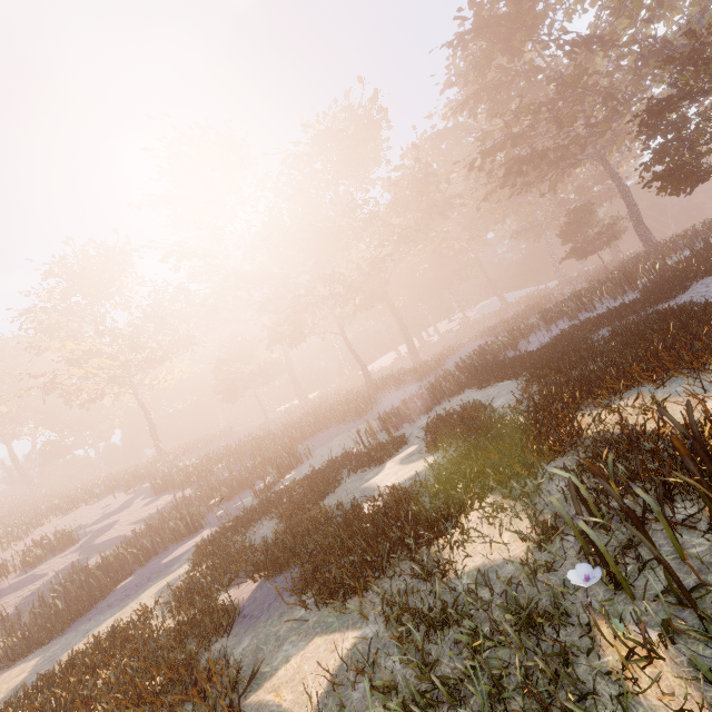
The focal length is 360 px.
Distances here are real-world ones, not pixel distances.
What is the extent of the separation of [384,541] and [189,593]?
21.4ft

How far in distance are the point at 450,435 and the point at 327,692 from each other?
7.19 meters

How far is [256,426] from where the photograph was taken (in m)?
50.6

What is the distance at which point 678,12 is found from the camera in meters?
22.2

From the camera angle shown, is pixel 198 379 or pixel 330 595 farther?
pixel 198 379

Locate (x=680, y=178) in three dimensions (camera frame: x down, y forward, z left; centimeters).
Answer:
(-771, 1546, -1408)

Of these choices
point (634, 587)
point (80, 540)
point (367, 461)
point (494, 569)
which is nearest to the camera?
point (634, 587)

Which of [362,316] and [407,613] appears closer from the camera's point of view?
[407,613]

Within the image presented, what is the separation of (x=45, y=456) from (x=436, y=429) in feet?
256

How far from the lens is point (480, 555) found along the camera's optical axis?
16.7 feet

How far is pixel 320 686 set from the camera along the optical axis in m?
4.30

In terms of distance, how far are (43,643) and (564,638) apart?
18.0 meters

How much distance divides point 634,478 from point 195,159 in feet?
170

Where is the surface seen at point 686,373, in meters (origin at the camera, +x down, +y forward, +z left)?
(0.34, 7.08, -6.58)

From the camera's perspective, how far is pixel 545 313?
24.5 m

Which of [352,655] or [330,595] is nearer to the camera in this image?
[352,655]

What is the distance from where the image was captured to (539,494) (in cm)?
558

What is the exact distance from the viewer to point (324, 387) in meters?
72.8

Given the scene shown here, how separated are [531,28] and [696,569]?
37264mm

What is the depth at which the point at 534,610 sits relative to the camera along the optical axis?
3777mm

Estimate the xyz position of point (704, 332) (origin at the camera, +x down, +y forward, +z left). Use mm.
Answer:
(-529, 7871, -7711)

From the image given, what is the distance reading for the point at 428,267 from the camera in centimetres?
7162

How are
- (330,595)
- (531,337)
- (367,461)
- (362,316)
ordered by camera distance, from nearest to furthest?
(330,595), (367,461), (531,337), (362,316)
